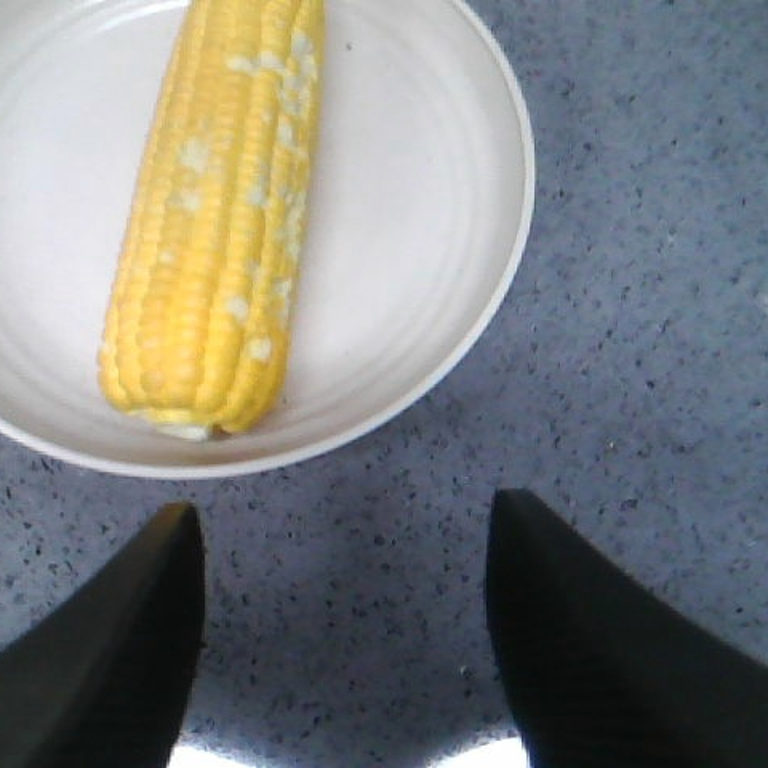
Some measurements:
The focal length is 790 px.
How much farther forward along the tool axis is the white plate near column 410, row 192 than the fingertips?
5.9 inches
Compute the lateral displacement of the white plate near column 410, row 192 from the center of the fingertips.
right: 0.9 inches
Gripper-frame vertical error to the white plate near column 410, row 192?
up: 1.0 inches
